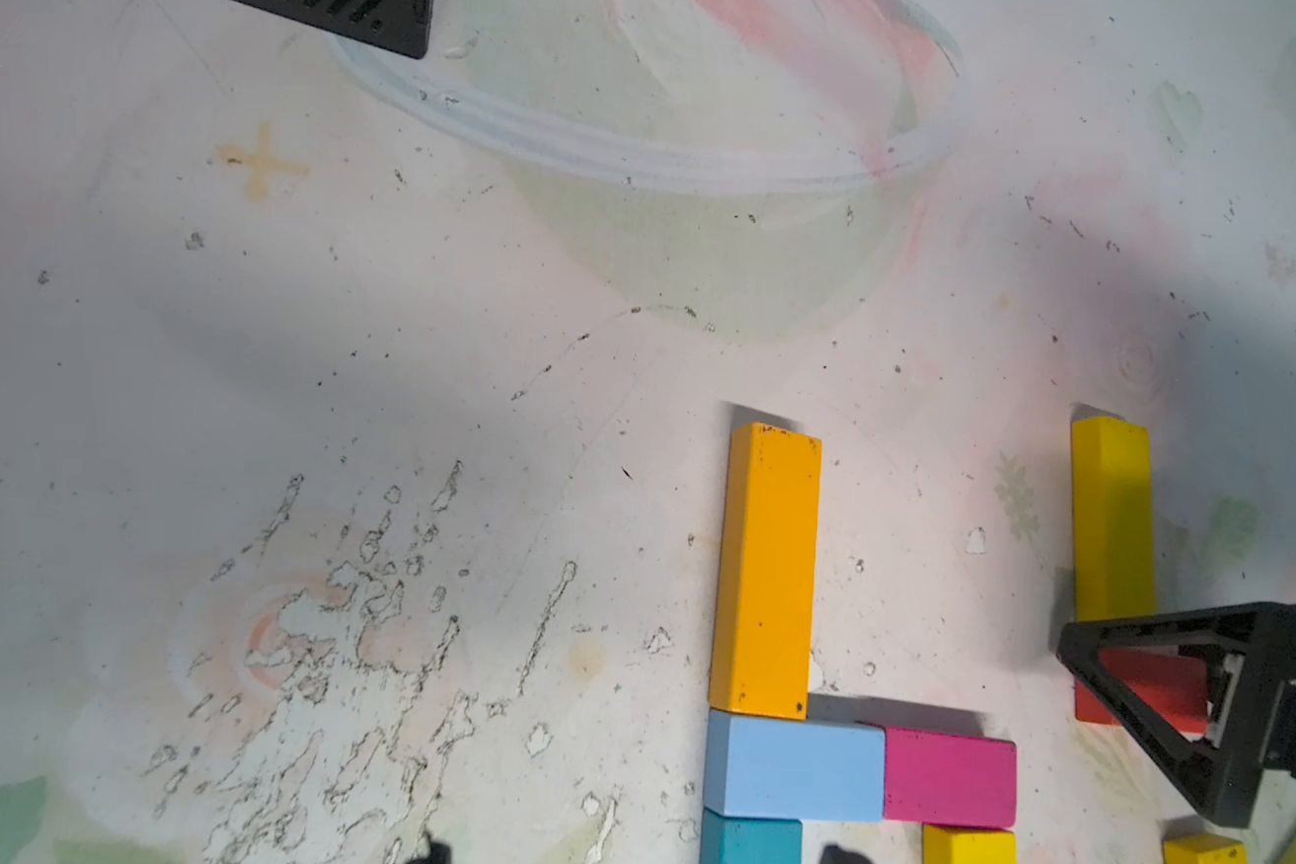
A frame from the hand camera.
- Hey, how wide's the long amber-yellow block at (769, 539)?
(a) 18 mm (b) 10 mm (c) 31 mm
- c
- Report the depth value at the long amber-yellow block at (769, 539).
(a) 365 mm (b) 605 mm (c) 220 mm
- c
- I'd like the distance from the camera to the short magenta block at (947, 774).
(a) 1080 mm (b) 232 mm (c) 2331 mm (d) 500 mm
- b
